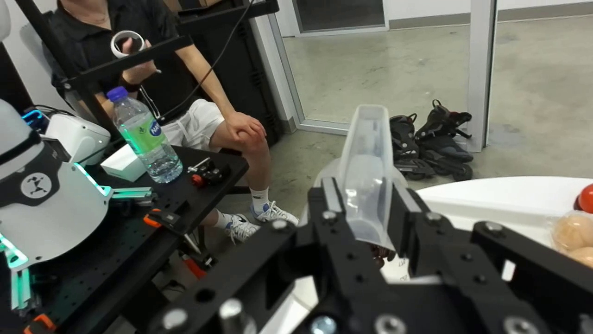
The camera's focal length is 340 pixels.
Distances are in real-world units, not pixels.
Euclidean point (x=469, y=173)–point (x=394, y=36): 2.3m.
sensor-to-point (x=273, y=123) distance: 2.4m.
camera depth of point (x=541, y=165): 1.6m.
